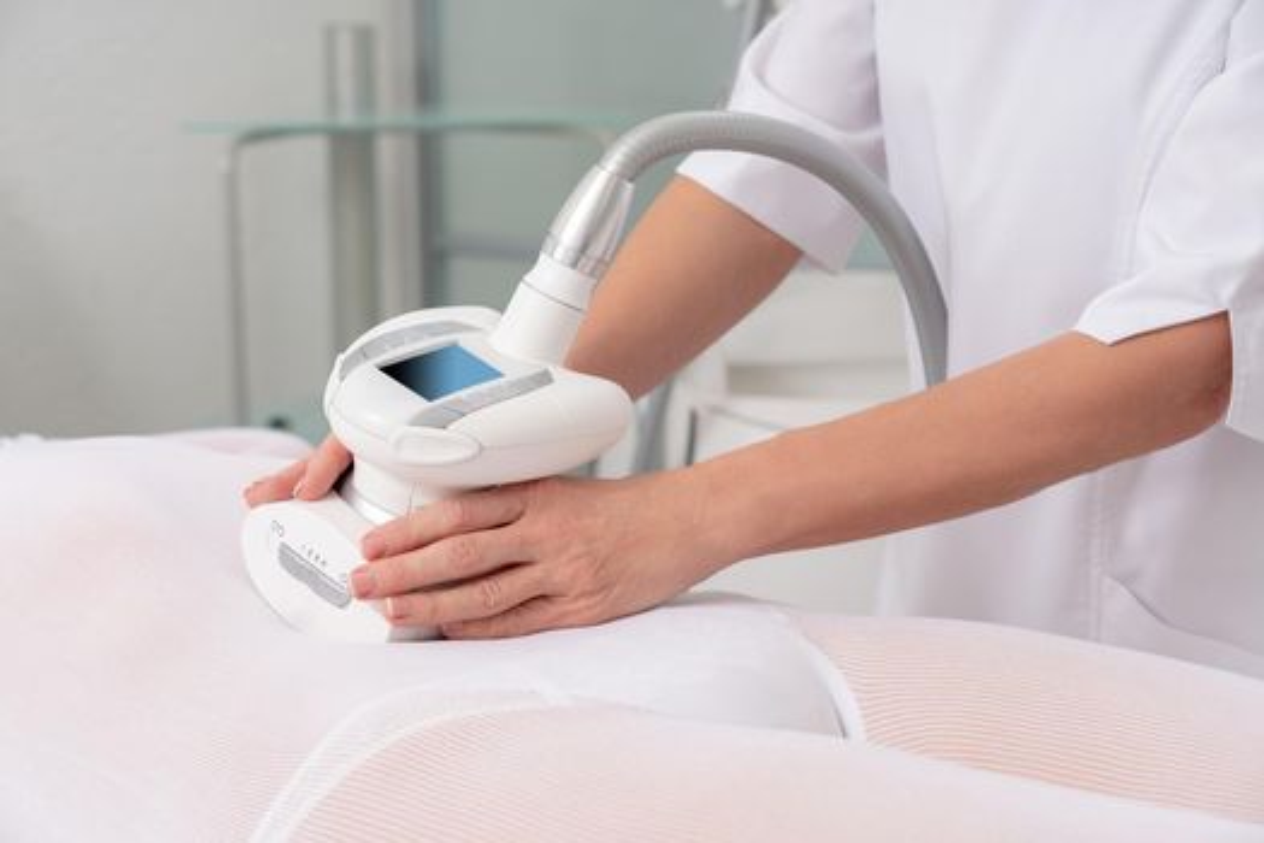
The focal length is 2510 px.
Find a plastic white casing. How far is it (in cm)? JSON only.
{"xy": [427, 451], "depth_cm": 108.1}
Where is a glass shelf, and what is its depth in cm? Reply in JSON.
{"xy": [422, 126], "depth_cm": 301.2}
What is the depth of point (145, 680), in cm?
103.2
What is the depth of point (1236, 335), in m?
1.182
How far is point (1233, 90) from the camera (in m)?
1.212
